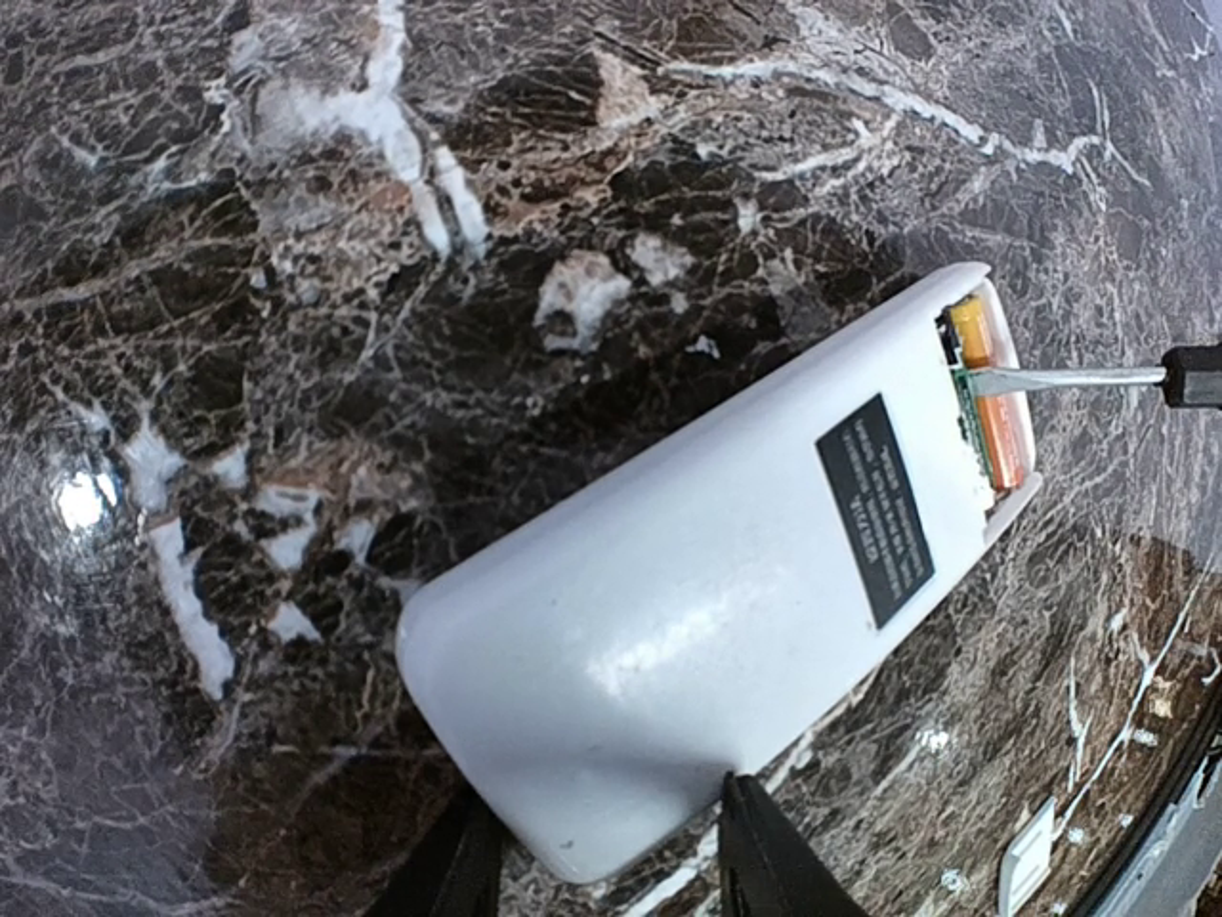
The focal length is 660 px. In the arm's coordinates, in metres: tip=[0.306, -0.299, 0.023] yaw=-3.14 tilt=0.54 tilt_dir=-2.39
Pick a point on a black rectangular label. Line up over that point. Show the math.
Black rectangular label: pixel (860, 453)
Spot straight below the gripper: (611, 808)
Error right in the image: about 0.039 m
Error up in the image: about 0.054 m
Image right, in the arm's axes = (cos(yaw), sin(yaw)) = (cos(-3.14), sin(-3.14)) = (-1.000, -0.002)
Image up, in the arm's axes = (-sin(yaw), cos(yaw)) = (0.002, -1.000)
Move = error right * image right + error up * image up = 0.039 * (-1.000, -0.002) + 0.054 * (0.002, -1.000) = (-0.039, -0.054) m
Goal = tip + move = (0.306, -0.299) + (-0.039, -0.054) = (0.267, -0.353) m
Distance to move = sqrt((-0.039)^2 + (-0.054)^2) = 0.067 m
Lined up already (within 0.02 m)? 0.067 >= 0.02, so no
